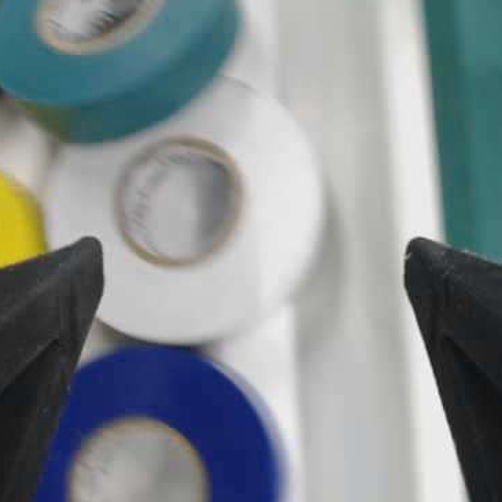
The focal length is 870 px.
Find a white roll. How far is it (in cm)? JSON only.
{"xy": [202, 206], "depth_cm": 25.3}
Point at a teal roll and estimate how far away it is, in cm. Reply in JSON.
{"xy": [117, 28], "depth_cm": 23.3}
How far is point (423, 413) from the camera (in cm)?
19.7
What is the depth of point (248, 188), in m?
0.23
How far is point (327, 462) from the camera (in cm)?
23.7
